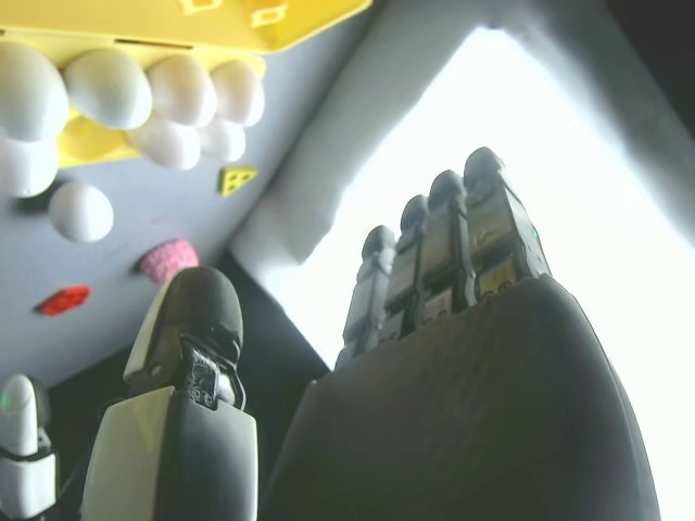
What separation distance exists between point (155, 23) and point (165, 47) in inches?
0.71

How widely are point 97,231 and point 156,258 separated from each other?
0.173m

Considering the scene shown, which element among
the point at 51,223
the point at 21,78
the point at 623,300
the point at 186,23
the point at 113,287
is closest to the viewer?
the point at 21,78

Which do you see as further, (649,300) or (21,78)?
(649,300)

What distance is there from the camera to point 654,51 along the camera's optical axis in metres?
0.274

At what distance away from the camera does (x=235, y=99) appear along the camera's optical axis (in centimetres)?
23.1

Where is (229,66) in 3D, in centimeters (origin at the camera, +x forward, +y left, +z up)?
(22.6, 9.0, 13.2)

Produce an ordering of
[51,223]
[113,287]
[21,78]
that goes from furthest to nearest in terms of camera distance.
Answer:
[113,287]
[51,223]
[21,78]

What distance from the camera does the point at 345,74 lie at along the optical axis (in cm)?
36.7

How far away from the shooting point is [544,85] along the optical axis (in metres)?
0.264

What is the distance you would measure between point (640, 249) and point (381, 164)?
250mm

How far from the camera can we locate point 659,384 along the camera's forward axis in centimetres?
33.7

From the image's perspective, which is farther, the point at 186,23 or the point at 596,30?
the point at 596,30

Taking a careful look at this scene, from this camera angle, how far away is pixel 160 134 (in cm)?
21.8

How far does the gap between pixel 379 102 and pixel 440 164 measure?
0.089 metres

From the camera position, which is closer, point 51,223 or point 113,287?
point 51,223

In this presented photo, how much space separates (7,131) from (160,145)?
8.4 centimetres

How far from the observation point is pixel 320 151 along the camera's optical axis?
0.420 metres

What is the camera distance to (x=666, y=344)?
1.039ft

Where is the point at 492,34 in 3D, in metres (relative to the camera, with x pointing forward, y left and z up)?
(0.264, -0.094, 0.179)

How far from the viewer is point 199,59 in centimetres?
20.8

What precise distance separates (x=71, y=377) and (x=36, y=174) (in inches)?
23.47

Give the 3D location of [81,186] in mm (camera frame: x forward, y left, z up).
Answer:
(250, 206, 61)
